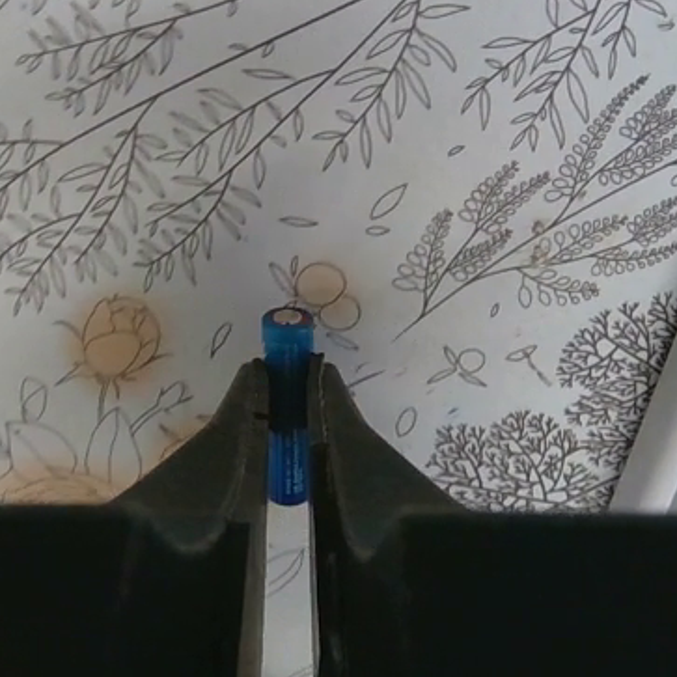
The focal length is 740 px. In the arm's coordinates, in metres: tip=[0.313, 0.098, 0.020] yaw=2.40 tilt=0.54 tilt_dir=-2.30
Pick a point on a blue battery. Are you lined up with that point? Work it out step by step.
Blue battery: at (288, 327)
Going straight down, the gripper lands at: (292, 382)
Error right in the picture ≈ -0.001 m
Error up in the picture ≈ 0.013 m
Picture right, in the arm's axes = (cos(yaw), sin(yaw)) = (cos(2.40), sin(2.40)) = (-0.737, 0.675)
Picture up, in the arm's axes = (-sin(yaw), cos(yaw)) = (-0.675, -0.737)
Move = error right · picture right + error up · picture up = -0.001 · (-0.737, 0.675) + 0.013 · (-0.675, -0.737) = (-0.008, -0.010) m
Target = tip + move = (0.313, 0.098) + (-0.008, -0.010) = (0.305, 0.088) m
Length of the move = √((-0.008)² + (-0.010)²) = 0.013 m
Lined up (within 0.02 m)? 0.013 < 0.02, so yes
